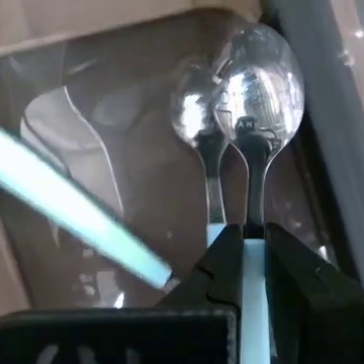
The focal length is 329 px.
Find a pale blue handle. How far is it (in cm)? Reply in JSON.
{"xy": [56, 197], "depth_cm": 11.8}
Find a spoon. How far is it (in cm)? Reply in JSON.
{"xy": [247, 101], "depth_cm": 11.0}
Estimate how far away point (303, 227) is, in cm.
14.7
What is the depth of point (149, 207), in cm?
13.7
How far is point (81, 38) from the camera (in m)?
0.134
